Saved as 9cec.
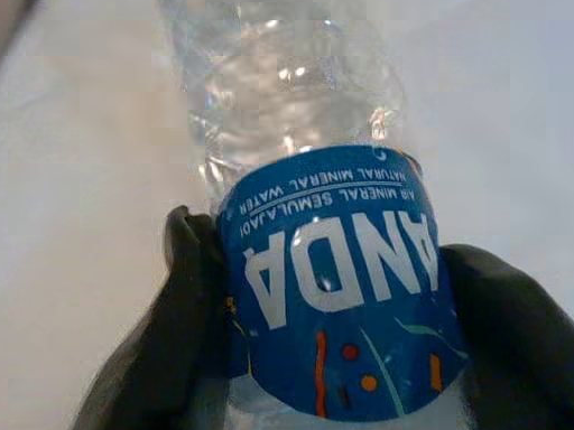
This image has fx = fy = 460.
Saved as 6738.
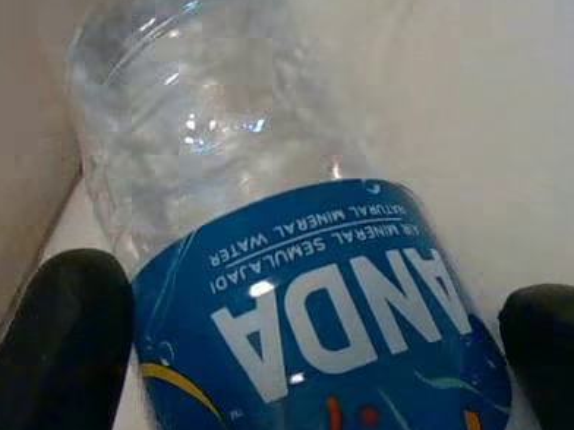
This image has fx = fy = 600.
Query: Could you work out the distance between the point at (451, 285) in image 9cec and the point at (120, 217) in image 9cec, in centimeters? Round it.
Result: Around 11 cm.
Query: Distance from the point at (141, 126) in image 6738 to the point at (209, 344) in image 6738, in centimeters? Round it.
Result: Around 5 cm.
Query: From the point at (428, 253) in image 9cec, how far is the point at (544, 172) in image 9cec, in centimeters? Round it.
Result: Around 10 cm.
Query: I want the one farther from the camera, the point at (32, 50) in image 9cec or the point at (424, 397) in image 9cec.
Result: The point at (32, 50) in image 9cec.
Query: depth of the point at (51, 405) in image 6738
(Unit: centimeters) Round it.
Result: Around 6 cm.
